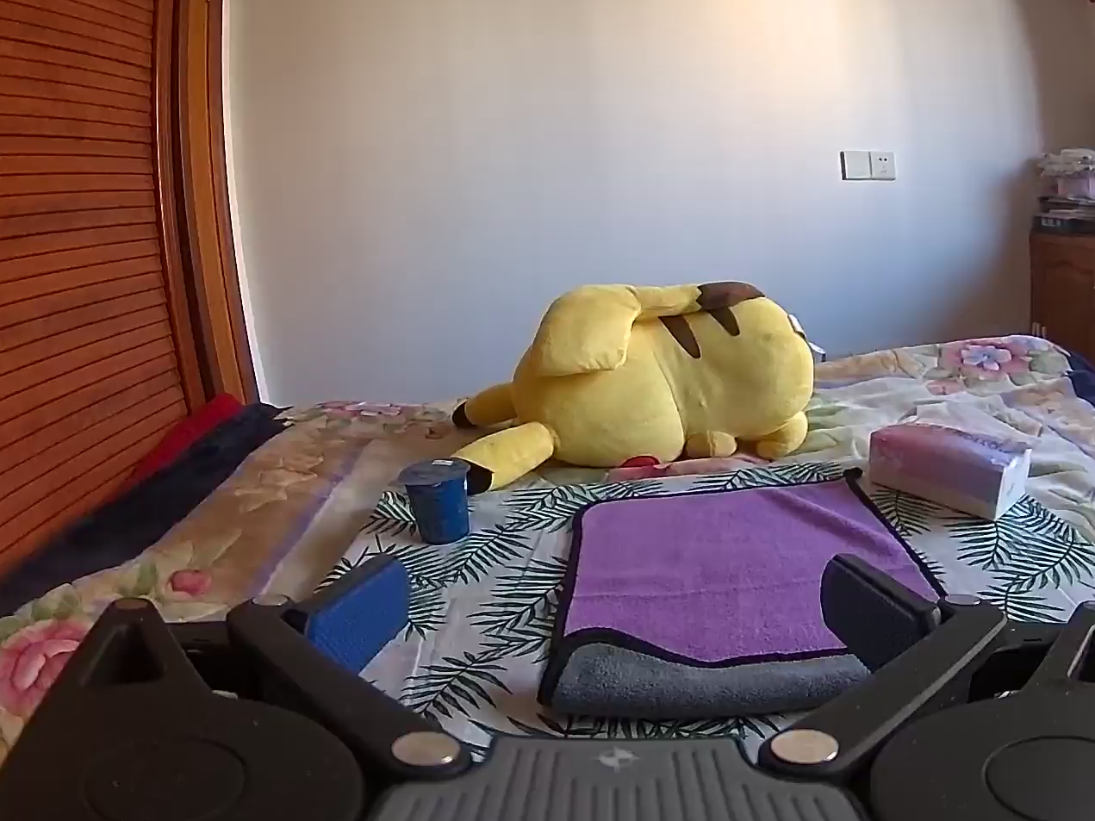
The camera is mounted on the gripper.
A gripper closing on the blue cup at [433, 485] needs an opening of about 5.4 cm.
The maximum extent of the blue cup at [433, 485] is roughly 7.9 cm.
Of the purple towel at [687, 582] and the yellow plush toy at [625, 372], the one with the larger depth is the yellow plush toy.
